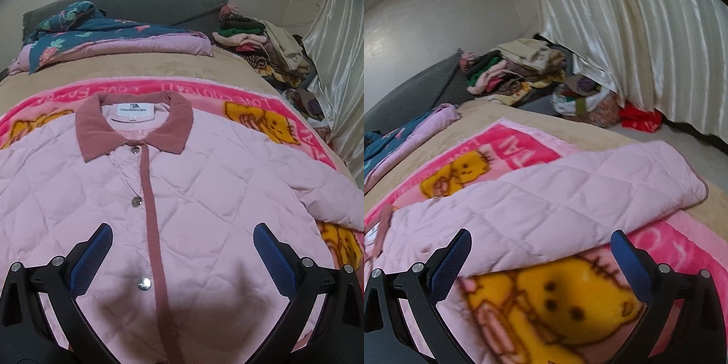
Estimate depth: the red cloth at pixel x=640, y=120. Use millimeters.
~1158 mm
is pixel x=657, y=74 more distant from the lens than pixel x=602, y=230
yes
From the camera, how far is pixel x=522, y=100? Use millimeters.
~1329 mm
